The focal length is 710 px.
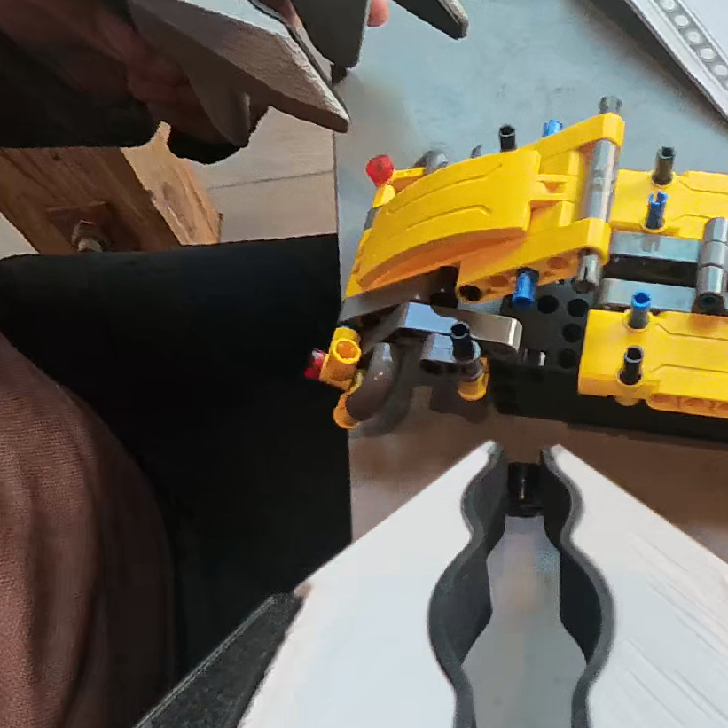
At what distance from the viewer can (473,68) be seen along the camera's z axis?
29.1 centimetres

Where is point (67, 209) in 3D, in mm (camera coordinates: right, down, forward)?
(-346, -169, 1075)

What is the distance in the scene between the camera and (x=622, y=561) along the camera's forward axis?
3.64 inches

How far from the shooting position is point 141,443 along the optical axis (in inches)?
14.88

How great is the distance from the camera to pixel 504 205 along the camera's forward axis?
0.570ft

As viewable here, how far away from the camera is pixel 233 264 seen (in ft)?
1.448

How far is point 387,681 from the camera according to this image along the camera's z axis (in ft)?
0.255

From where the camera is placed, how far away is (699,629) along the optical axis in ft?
0.254

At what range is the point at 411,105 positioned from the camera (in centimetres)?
28.6

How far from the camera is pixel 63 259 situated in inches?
18.02
